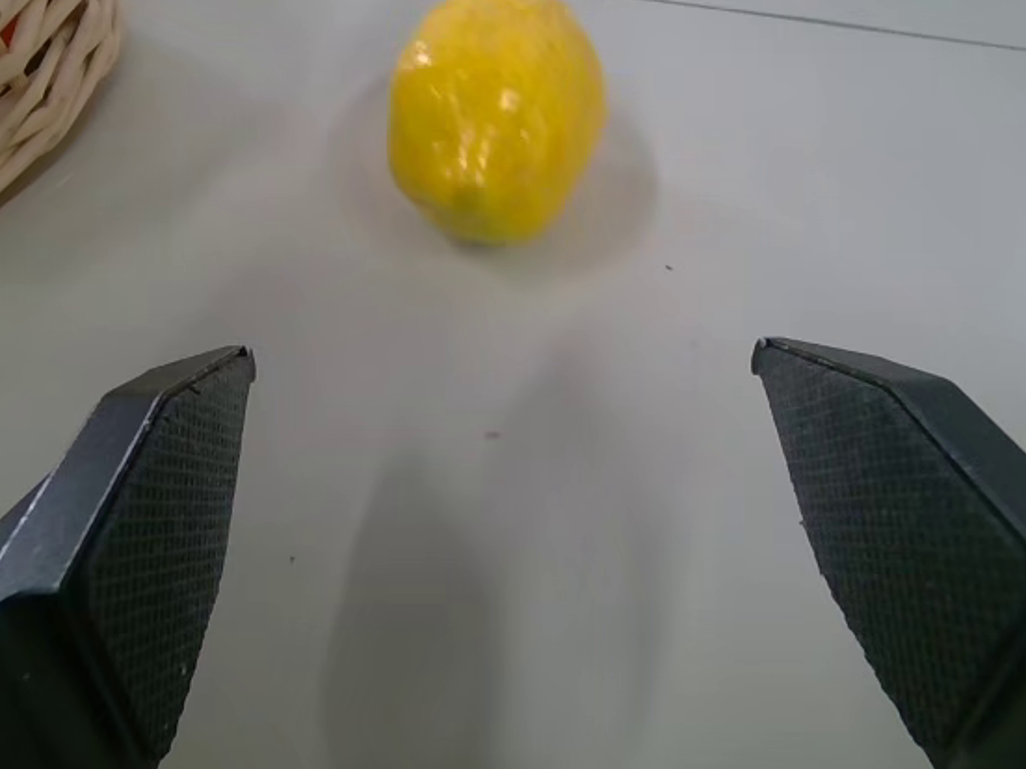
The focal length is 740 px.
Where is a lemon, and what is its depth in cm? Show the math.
Position in the image: (497, 108)
Edge pixels: (400, 60), (590, 161)
Size in the image = sqrt((590 - 400)^2 + (161 - 60)^2) = 215 px
True size ≈ 4.7 cm
Depth = focal length * true size / size in the image = 740 * 4.7 / 215 = 16.2 cm
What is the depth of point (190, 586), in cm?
7.5
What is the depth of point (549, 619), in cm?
11.9
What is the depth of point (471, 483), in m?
0.135
